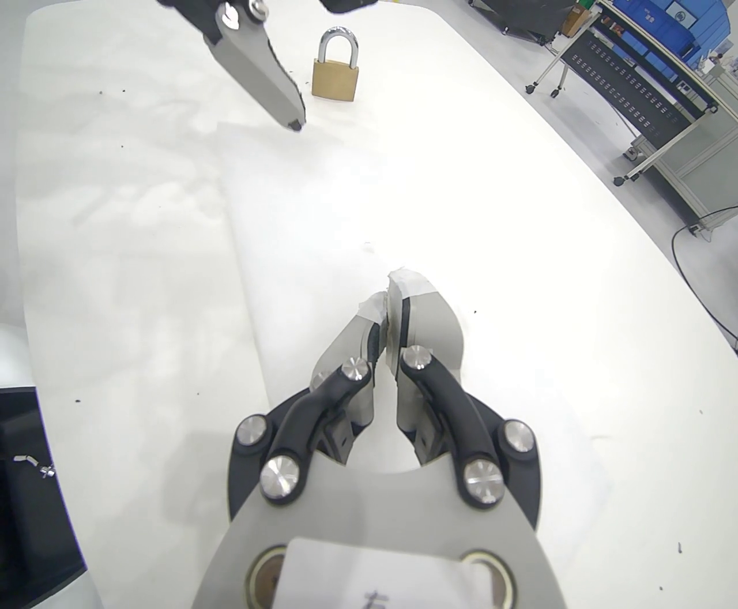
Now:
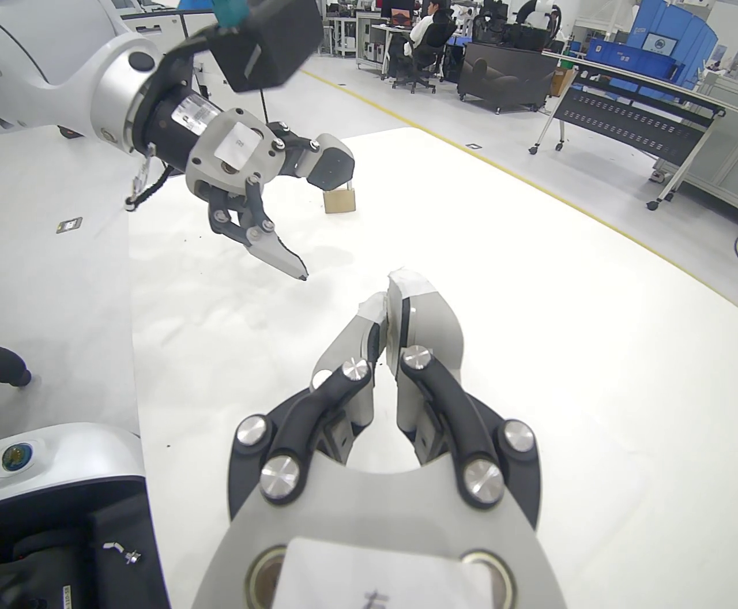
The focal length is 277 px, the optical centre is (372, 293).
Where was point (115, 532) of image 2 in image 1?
[25, 445]
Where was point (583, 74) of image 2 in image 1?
[604, 19]
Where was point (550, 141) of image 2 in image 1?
[549, 84]
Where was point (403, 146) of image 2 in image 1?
[422, 27]
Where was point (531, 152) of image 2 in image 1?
[528, 90]
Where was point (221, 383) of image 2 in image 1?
[152, 312]
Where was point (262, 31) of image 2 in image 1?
out of view
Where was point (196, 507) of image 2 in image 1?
[120, 486]
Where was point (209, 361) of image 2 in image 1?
[132, 276]
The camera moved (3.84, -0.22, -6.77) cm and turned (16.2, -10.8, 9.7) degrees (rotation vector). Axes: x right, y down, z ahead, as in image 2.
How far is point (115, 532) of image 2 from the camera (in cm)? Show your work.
Match in image 1: (25, 445)
Lens distortion: too large to triangulate
Depth by eye ≈ 43.0 cm
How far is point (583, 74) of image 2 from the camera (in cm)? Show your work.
Match in image 1: (604, 19)
Lens distortion: too large to triangulate
Depth by eye ≈ 218.8 cm
